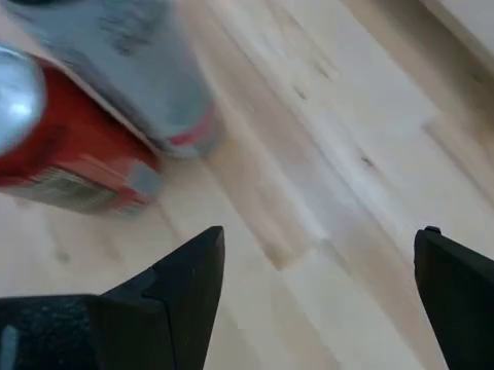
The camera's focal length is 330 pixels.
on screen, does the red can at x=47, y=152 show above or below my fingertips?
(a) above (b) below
a
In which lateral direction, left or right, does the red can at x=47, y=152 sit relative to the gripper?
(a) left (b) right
a
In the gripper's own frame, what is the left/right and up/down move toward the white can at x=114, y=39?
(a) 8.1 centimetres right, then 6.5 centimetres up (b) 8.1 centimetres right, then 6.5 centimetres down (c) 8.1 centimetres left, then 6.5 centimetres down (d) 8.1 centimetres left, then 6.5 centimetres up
d
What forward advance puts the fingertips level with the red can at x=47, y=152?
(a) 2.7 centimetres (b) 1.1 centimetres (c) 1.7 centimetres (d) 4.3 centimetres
d
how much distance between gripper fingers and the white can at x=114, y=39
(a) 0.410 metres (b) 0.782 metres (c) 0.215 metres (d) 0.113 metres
d
